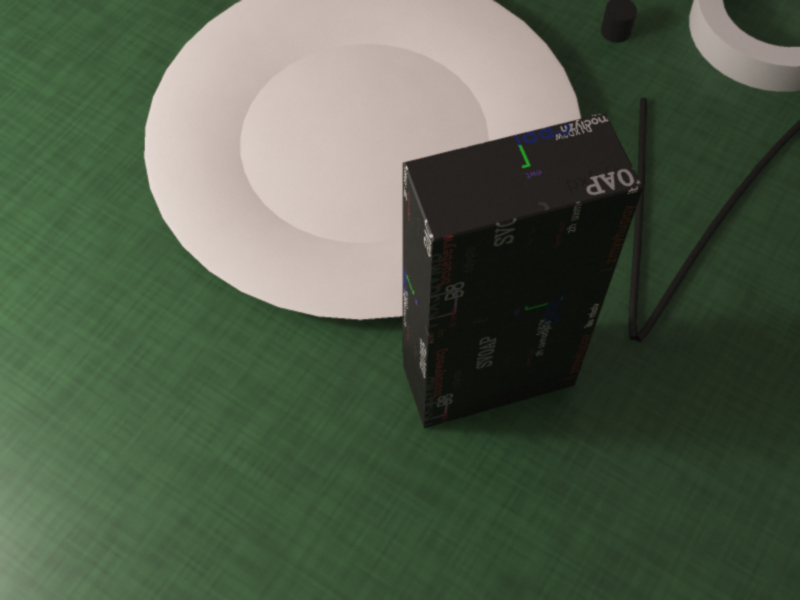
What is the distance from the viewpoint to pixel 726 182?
642mm

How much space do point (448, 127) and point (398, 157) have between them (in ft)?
0.13

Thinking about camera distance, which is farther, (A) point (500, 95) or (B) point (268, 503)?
(A) point (500, 95)

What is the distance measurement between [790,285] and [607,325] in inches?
4.38

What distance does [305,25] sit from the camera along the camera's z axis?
691 mm

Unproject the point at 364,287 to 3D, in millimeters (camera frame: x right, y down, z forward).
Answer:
(-20, -7, 592)

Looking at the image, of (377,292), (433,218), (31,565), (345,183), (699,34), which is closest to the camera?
(433,218)

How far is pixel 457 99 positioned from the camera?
668mm

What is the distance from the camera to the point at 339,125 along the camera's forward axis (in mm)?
659

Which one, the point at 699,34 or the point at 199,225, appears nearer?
the point at 199,225

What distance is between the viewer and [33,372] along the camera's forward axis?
1.905 feet

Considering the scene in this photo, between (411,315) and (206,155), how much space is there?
0.21 metres

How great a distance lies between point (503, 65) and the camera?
67.3 centimetres

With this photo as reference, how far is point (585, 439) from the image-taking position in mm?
561

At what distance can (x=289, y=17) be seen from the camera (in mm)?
693

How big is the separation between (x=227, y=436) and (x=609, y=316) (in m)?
0.22

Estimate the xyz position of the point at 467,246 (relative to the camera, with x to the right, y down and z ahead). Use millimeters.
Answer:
(26, -21, 410)
